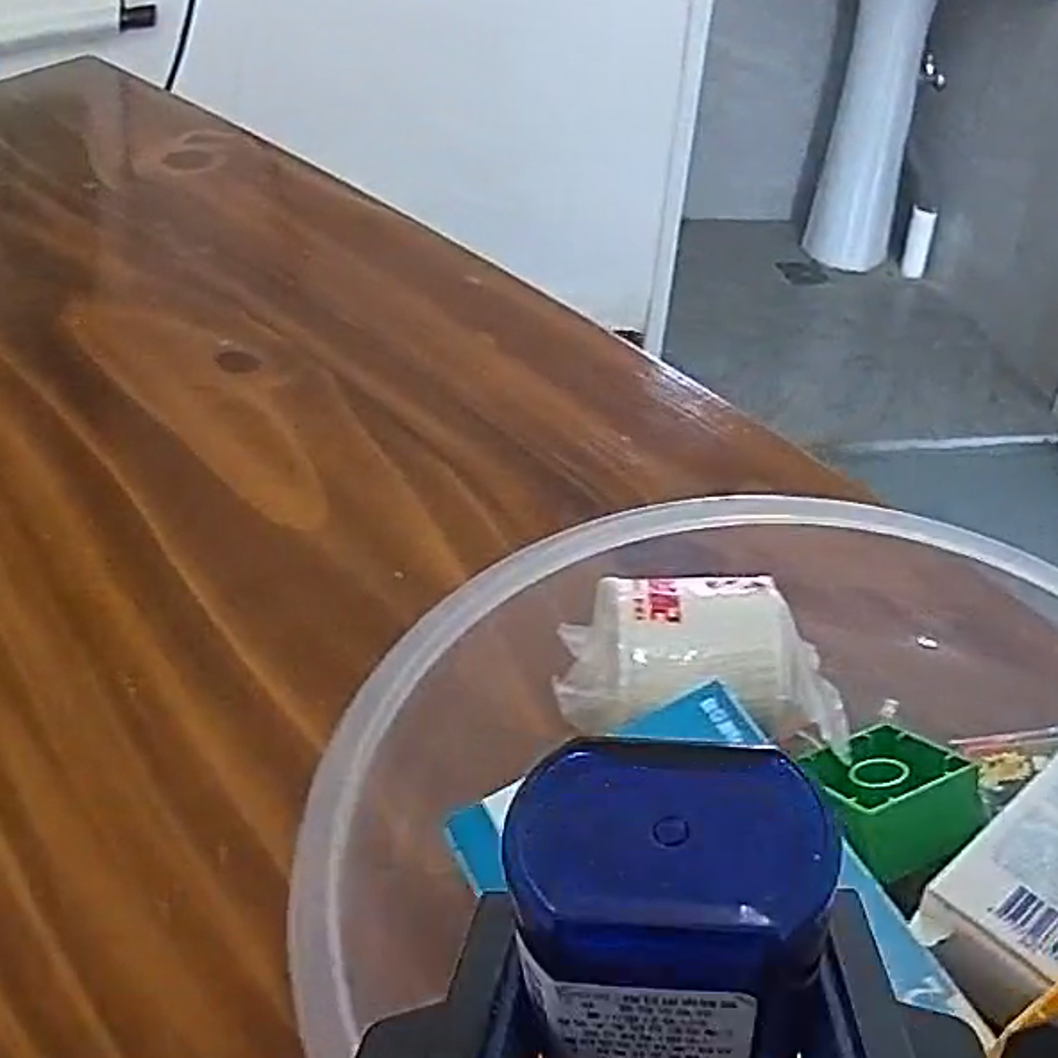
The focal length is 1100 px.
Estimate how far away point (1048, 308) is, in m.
1.861
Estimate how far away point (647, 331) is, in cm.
146.2
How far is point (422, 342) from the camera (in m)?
0.383
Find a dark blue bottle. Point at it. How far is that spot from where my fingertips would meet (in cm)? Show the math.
Where the fingertips would meet: at (655, 931), depth ≈ 13.1 cm
Dark blue bottle: at (671, 873), depth ≈ 8.9 cm
Ahead = object depth - fingertip depth = 8.9 - 13.1 = -4.2 cm
Right of the fingertips ≈ 0.1 cm
Down from the fingertips ≈ -1.6 cm
Distance = √(ahead² + right² + down²) = √((-4.2)² + 0.1² + (-1.6)²) = 4.5 cm
